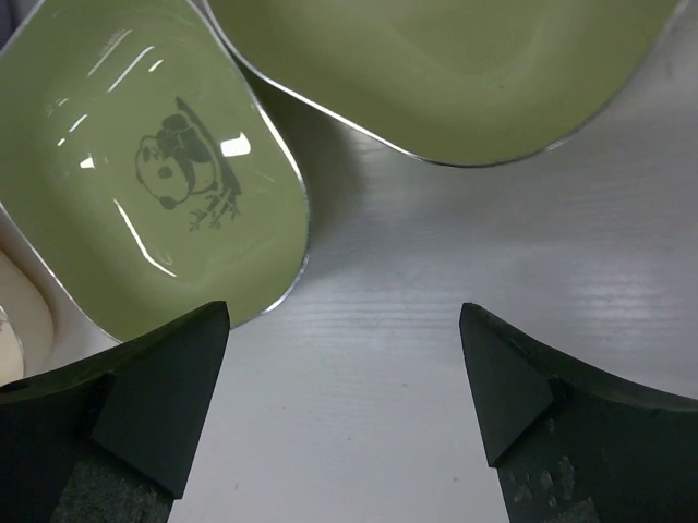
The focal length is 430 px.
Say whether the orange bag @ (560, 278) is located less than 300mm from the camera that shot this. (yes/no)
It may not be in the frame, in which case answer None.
None
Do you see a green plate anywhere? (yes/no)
Yes.
